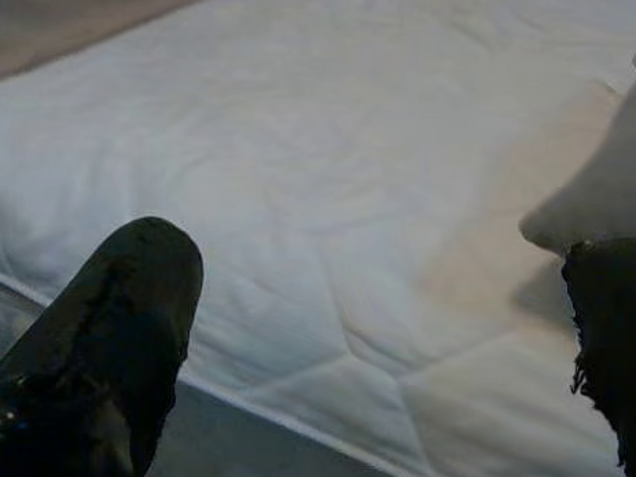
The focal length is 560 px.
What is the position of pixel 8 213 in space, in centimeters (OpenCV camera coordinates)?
(-25.5, -2.1, 47.4)

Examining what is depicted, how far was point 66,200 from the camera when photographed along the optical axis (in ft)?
1.548

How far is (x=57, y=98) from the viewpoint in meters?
0.596

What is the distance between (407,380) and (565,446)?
9.3cm

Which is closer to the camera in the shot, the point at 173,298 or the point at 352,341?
the point at 173,298

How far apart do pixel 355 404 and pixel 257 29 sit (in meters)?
0.598

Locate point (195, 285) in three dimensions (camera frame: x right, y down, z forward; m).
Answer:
(-0.021, 0.008, 0.099)

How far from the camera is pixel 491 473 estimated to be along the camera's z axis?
1.061 feet

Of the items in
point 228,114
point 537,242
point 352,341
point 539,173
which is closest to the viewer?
point 537,242

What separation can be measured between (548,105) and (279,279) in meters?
0.365

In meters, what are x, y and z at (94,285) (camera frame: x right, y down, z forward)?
(-0.030, 0.006, 0.076)

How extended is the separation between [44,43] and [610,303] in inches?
30.16

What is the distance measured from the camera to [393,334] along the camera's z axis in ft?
1.173

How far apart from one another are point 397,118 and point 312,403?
308mm

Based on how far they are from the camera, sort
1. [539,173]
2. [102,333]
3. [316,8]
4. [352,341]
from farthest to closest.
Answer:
1. [316,8]
2. [539,173]
3. [352,341]
4. [102,333]

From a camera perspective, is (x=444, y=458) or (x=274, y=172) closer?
(x=444, y=458)

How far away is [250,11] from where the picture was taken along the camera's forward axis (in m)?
0.850

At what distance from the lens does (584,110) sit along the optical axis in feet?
1.850

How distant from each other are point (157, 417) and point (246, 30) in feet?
2.542

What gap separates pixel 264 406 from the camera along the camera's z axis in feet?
1.226

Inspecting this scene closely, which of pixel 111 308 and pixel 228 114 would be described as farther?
pixel 228 114

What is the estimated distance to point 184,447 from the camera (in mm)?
444

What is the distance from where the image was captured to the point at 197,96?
1.955 feet
